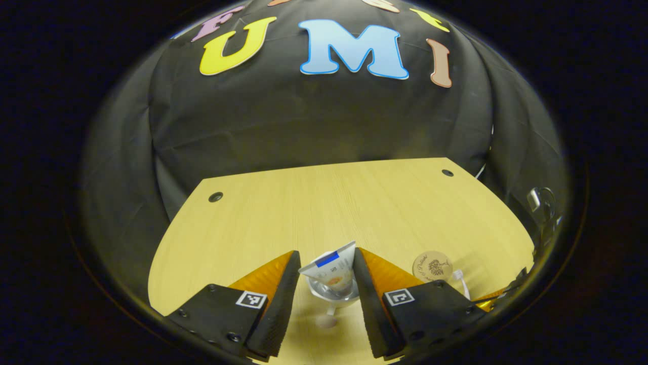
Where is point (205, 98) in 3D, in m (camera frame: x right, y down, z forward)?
(-0.433, -0.367, 0.387)

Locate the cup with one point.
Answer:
(334, 295)

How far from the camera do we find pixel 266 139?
52.9cm

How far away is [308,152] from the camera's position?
1.894 ft

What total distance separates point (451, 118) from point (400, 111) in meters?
0.298

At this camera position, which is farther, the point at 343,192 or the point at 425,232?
the point at 343,192

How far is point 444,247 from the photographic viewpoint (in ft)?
0.840

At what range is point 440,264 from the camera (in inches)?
8.79

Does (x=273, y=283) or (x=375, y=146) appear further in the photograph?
(x=375, y=146)

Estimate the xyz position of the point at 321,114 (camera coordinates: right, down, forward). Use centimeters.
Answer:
(-0.8, -27.5, 49.3)

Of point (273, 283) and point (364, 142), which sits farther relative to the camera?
point (364, 142)

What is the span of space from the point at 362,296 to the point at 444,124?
2.546 feet

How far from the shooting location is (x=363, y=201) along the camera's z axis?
1.385 feet

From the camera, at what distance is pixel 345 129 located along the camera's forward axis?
0.532 m

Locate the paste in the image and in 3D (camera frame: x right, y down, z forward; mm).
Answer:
(331, 272), at (7, 80, 116)

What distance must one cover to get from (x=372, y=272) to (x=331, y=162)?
53.9 cm

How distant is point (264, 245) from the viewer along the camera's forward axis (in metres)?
0.307

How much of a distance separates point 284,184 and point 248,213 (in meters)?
0.164

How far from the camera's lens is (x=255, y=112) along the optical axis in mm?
462
